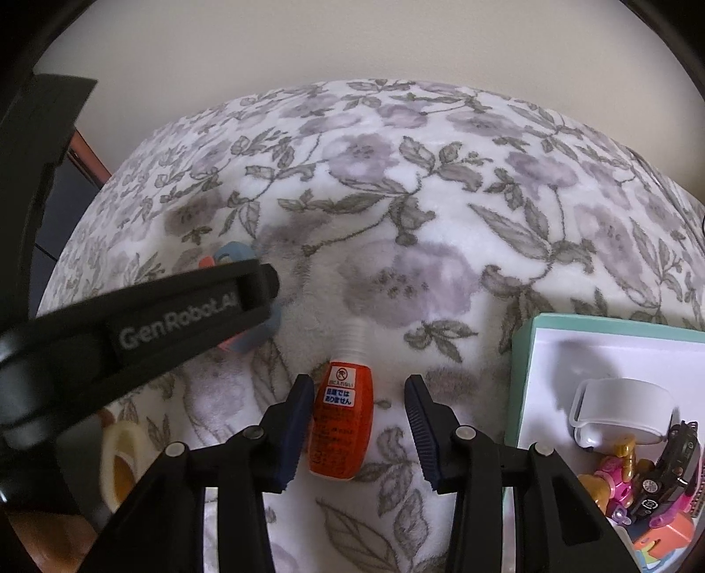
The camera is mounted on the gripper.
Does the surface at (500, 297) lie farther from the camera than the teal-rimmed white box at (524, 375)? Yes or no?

Yes.

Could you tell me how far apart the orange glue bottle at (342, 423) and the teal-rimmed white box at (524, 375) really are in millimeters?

Estimated: 76 mm.

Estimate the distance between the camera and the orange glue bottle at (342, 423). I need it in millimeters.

That's 102 mm.

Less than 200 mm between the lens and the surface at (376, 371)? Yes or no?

Yes.

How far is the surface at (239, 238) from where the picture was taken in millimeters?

186 mm from the camera.

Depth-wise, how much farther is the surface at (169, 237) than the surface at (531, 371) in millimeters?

The gap is 97 mm.

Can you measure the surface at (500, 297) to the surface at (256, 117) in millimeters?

My estimate is 369 mm.

